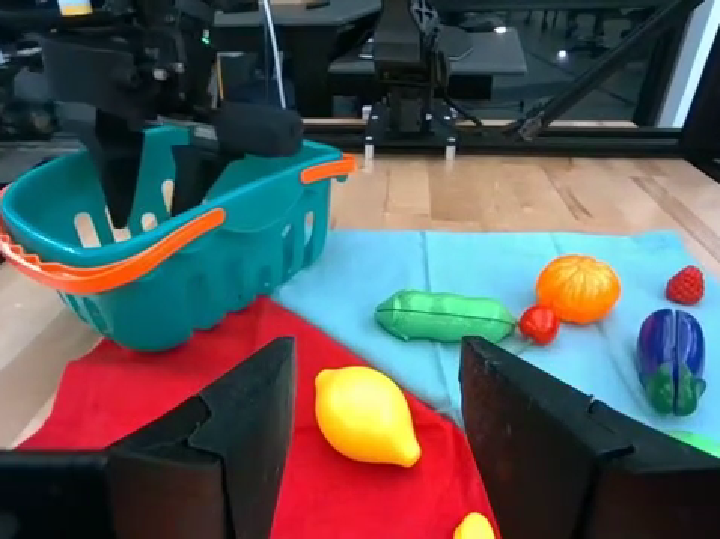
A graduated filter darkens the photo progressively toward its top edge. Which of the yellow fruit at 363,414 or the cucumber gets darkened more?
the cucumber

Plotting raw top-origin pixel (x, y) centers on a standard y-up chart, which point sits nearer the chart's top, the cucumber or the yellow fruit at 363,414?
the yellow fruit

